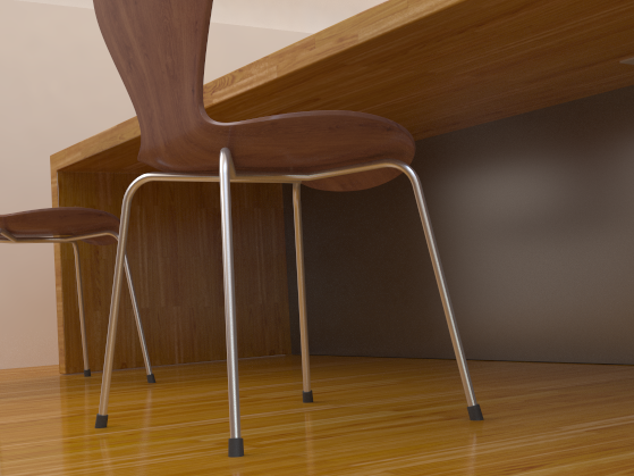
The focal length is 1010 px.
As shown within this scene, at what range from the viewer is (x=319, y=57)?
1659 mm

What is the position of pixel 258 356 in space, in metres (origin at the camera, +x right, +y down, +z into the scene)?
(-0.18, 0.36, 3.05)

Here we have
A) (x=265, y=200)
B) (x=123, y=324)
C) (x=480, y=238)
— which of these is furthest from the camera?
(x=265, y=200)

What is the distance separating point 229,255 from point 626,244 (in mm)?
1134

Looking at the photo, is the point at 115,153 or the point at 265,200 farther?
the point at 265,200

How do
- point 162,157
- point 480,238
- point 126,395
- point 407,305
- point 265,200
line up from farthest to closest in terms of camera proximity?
point 265,200 → point 407,305 → point 480,238 → point 126,395 → point 162,157

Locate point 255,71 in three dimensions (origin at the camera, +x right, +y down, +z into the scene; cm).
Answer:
(-11, -30, 183)

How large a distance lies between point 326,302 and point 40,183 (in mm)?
1075

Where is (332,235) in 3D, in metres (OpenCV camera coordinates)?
(0.05, -0.01, 2.92)

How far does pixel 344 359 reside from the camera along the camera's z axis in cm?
273

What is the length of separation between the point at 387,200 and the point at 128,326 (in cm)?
81

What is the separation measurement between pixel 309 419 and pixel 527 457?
0.47 m

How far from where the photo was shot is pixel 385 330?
2715 millimetres

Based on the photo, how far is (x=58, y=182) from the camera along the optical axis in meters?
2.75

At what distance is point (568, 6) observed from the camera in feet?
4.67

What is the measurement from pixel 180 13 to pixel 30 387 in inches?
52.6

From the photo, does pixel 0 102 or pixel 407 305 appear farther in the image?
pixel 0 102

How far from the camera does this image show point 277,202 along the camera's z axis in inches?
123

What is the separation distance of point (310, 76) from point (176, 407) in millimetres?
617

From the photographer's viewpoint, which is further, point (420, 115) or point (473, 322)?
point (473, 322)

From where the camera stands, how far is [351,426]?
132cm

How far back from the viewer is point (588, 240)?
6.98 ft

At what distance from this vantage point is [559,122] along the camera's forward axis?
7.18 ft
